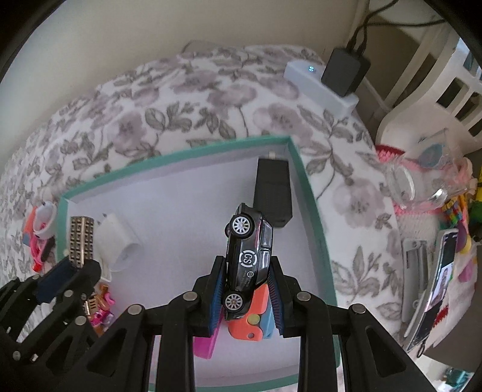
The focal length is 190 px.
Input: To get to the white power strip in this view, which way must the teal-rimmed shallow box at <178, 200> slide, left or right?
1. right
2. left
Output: 1. right
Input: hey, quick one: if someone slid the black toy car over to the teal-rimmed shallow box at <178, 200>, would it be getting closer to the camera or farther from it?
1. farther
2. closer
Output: 1. farther
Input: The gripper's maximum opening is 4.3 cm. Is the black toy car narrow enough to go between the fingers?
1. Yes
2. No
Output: 1. Yes
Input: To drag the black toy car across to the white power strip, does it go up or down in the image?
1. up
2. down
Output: 1. up
